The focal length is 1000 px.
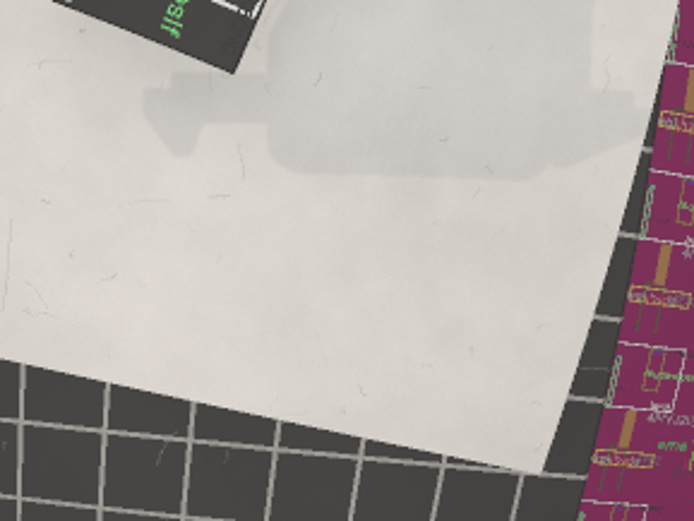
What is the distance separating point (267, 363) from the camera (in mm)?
344

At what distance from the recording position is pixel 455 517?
364mm

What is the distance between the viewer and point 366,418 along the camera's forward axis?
351mm

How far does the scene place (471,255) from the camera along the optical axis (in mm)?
342

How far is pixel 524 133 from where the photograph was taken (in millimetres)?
335
